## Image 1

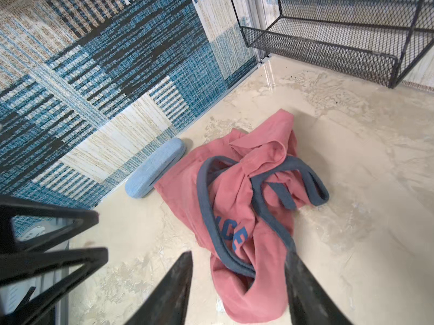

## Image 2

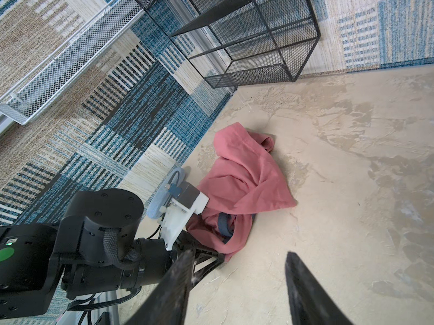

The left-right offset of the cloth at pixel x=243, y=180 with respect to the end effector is 12mm right.
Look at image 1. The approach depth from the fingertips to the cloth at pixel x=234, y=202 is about 145mm.
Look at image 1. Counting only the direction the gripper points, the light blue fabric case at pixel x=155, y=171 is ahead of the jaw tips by 288mm.
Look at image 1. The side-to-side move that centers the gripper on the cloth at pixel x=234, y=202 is 3mm left.
